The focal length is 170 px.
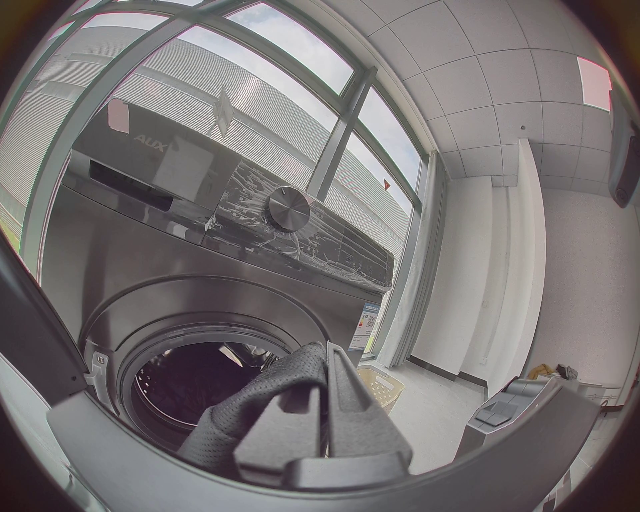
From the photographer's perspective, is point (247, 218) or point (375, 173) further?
point (375, 173)

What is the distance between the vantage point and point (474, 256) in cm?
180.7

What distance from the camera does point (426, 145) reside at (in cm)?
186.3

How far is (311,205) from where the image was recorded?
0.251 m

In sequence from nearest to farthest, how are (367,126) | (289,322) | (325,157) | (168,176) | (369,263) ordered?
(168,176), (289,322), (369,263), (325,157), (367,126)

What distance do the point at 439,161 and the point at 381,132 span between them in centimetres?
116.2

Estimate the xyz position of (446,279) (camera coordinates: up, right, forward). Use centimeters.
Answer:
(-33.0, 171.2, 200.9)

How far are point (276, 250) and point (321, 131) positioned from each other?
4.441ft

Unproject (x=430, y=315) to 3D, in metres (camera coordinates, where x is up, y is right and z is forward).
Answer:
(-0.807, 1.498, 2.022)

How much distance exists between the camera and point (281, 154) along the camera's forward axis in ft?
3.329

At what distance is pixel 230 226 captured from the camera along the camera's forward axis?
0.182 m

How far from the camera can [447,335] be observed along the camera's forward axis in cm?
178.4

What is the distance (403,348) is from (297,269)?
2062 millimetres

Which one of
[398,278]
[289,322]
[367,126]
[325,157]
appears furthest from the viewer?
[398,278]

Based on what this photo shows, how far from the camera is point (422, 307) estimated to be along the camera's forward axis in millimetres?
1896

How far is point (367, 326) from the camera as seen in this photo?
36.4 cm

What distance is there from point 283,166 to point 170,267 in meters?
1.068

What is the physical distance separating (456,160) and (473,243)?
1189 mm

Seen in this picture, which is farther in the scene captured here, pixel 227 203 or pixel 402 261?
pixel 402 261

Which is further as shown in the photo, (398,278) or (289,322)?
(398,278)

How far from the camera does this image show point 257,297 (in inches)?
8.76

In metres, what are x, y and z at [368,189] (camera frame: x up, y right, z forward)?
(0.599, 0.446, 1.490)

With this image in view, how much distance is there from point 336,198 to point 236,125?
83.3 centimetres
